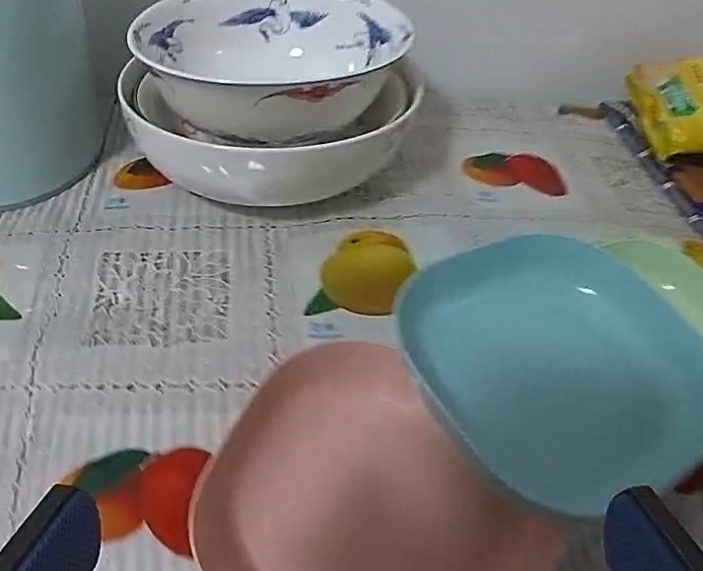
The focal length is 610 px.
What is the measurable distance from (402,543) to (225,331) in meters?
0.138

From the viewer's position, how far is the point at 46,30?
0.311m

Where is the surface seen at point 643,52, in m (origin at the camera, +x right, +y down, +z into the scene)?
(0.290, -0.236, 0.526)

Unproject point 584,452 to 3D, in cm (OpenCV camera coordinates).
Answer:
(9.8, 6.9, 23.4)

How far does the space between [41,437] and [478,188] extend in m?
0.317

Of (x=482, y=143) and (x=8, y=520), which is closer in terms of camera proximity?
(x=8, y=520)

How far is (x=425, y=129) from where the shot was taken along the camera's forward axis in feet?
1.530

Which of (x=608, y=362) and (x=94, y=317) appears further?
(x=94, y=317)

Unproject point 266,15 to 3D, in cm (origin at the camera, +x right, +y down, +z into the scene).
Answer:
(-6.3, -20.3, 42.1)

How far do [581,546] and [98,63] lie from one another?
1.558 ft

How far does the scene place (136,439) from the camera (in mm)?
260

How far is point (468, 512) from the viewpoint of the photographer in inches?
9.56

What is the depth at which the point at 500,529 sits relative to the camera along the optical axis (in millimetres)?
235

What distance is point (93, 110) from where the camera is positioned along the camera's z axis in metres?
0.387

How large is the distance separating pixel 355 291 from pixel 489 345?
3.38 inches

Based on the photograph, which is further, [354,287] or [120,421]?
[354,287]

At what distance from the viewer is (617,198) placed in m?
0.436

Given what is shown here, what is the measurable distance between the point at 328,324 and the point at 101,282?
131 millimetres

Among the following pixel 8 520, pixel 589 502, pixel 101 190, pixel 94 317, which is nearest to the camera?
pixel 589 502

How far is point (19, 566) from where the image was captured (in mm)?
76

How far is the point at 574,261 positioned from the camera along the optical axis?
0.967 ft

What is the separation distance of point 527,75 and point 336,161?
29.4 cm

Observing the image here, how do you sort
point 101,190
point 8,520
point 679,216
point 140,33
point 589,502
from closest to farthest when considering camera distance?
point 589,502 < point 8,520 < point 140,33 < point 101,190 < point 679,216
